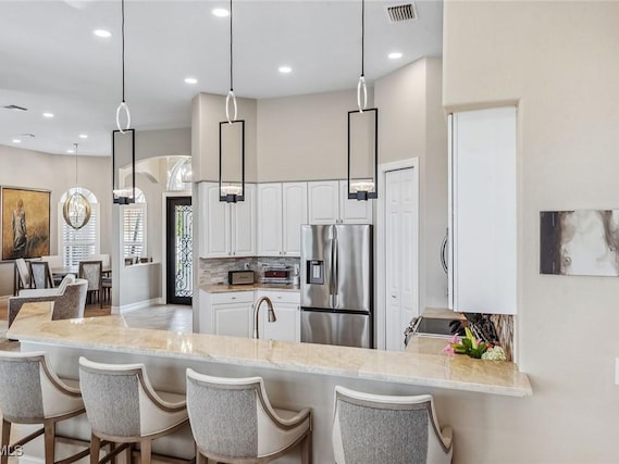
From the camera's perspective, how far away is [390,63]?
192 inches

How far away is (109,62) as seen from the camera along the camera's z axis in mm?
4771

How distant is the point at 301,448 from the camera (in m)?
2.29

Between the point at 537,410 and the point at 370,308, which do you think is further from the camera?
the point at 370,308

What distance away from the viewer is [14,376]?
8.14 feet

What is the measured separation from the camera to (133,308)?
9001mm

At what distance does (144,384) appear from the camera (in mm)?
2242

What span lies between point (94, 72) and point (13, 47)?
0.86m

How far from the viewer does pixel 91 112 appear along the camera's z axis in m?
6.86

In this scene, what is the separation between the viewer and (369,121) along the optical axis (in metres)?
5.67

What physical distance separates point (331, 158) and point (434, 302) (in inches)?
91.8

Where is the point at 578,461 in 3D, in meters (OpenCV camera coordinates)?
(1.10, 0.94, 1.93)

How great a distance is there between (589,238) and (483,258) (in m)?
0.41

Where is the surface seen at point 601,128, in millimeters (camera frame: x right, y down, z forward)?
(1173, -416, 1890)

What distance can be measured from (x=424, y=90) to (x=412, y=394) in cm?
339

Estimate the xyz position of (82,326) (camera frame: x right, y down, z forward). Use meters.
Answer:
(-1.50, 0.62, 2.99)

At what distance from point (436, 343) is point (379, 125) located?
2945 mm

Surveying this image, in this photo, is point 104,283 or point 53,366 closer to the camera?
point 53,366

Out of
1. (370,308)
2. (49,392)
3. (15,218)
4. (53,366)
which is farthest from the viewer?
(15,218)

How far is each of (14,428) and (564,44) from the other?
4.60 m

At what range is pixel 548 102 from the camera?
76.6 inches

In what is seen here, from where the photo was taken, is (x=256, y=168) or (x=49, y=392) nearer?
(x=49, y=392)

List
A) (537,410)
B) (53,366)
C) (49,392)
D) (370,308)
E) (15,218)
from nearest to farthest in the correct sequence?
(537,410) → (49,392) → (53,366) → (370,308) → (15,218)
